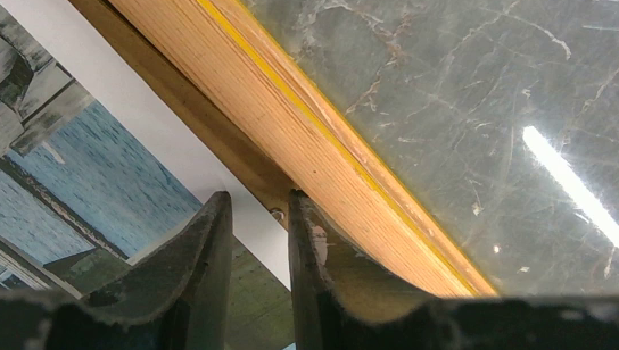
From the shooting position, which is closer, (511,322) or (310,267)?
(511,322)

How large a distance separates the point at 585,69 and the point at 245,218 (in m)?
0.111

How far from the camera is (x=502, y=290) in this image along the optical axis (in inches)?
7.61

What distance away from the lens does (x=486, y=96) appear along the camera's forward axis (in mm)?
150

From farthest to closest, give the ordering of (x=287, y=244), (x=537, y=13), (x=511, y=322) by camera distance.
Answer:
(x=287, y=244) > (x=537, y=13) > (x=511, y=322)

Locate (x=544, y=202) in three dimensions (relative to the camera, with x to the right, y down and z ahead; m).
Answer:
(0.079, 0.009, 0.175)

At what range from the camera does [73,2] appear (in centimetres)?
11.5

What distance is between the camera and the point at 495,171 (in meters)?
0.165

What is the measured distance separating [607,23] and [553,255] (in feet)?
0.277

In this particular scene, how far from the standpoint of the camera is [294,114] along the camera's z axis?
137mm

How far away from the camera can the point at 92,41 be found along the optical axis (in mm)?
118

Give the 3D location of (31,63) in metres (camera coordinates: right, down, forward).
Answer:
(-0.072, -0.029, 0.119)

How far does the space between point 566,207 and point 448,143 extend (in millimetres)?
53

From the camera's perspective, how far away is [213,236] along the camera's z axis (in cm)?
10.5

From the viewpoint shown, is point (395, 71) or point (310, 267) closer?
point (310, 267)

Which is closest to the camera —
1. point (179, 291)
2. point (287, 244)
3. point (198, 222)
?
point (179, 291)

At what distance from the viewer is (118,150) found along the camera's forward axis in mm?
135

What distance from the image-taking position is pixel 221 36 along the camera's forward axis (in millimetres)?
123

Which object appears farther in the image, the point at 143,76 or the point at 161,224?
the point at 161,224

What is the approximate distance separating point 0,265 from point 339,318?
0.136 m

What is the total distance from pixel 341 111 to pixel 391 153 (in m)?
0.022

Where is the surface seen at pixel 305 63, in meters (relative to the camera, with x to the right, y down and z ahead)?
(-0.001, -0.031, 0.136)
